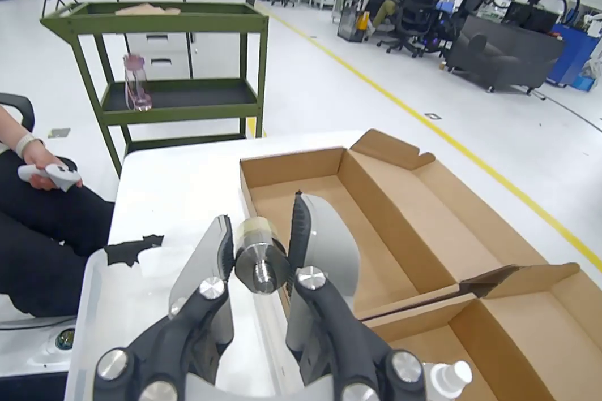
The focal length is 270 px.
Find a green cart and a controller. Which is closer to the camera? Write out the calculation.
Green cart: pixel (179, 112), depth ≈ 108.7 cm
Controller: pixel (52, 175), depth ≈ 59.0 cm
Comparison: 59.0 < 108.7
Closer: controller
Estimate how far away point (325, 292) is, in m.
0.086
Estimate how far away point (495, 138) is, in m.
1.959
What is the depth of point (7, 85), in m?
2.208
